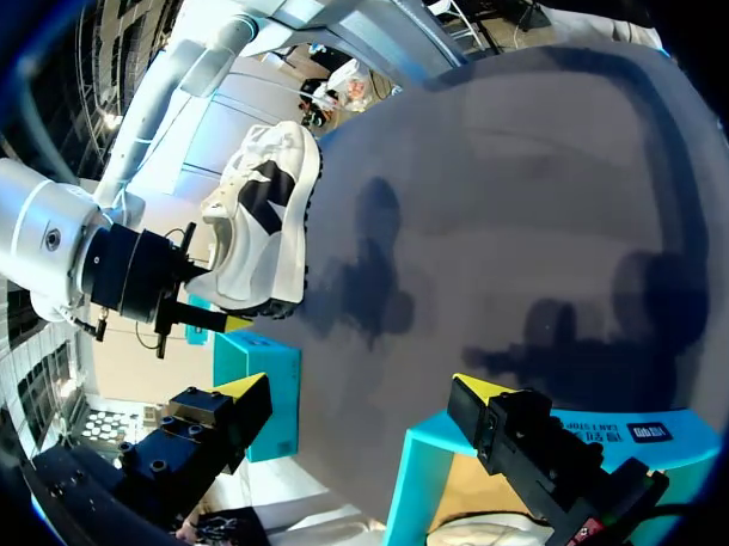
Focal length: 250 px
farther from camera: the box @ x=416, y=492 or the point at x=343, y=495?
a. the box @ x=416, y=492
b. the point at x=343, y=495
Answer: b. the point at x=343, y=495
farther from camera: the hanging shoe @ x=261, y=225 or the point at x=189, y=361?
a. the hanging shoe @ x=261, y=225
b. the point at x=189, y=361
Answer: b. the point at x=189, y=361
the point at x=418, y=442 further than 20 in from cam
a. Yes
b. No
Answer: b. No
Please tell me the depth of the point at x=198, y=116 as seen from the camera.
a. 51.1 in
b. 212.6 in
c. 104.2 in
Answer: a. 51.1 in
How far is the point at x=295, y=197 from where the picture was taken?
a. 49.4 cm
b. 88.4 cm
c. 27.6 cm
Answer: c. 27.6 cm
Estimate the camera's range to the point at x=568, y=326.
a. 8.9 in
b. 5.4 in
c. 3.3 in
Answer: a. 8.9 in
